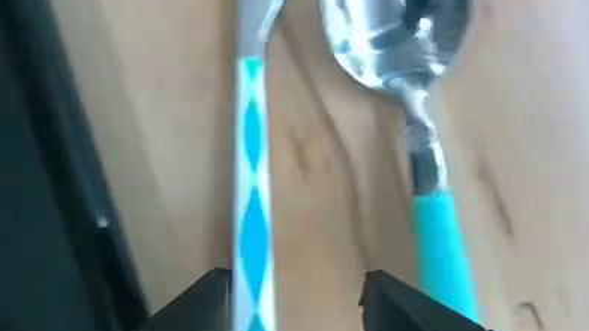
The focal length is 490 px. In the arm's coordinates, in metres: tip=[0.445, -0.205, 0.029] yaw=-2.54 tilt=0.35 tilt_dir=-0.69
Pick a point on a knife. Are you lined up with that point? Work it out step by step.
Knife: pixel (252, 201)
Going straight down, the gripper lands at: (307, 277)
Gap right in the image ~ -0.015 m
Gap up in the image ~ 0.022 m
Image right, in the arm's axes = (cos(yaw), sin(yaw)) = (cos(-2.54), sin(-2.54)) = (-0.824, -0.566)
Image up, in the arm's axes = (-sin(yaw), cos(yaw)) = (0.566, -0.824)
Move = gap right * image right + gap up * image up = -0.015 * (-0.824, -0.566) + 0.022 * (0.566, -0.824) = (0.025, -0.010) m
Goal = tip + move = (0.445, -0.205) + (0.025, -0.010) = (0.470, -0.215) m
Distance to move = sqrt(0.025**2 + (-0.010)**2) = 0.027 m
Lined up (within 0.02 m)? 0.027 >= 0.02, so no
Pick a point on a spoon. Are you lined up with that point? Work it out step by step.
Spoon: pixel (420, 81)
Going straight down, the gripper lands at: (307, 277)
Gap right in the image ~ 0.032 m
Gap up in the image ~ 0.056 m
Image right, in the arm's axes = (cos(yaw), sin(yaw)) = (cos(-2.54), sin(-2.54)) = (-0.824, -0.566)
Image up, in the arm's axes = (-sin(yaw), cos(yaw)) = (0.566, -0.824)
Move = gap right * image right + gap up * image up = 0.032 * (-0.824, -0.566) + 0.056 * (0.566, -0.824) = (0.005, -0.064) m
Goal = tip + move = (0.445, -0.205) + (0.005, -0.064) = (0.450, -0.269) m
Distance to move = sqrt(0.005**2 + (-0.064)**2) = 0.064 m
Lined up (within 0.02 m)? 0.064 >= 0.02, so no
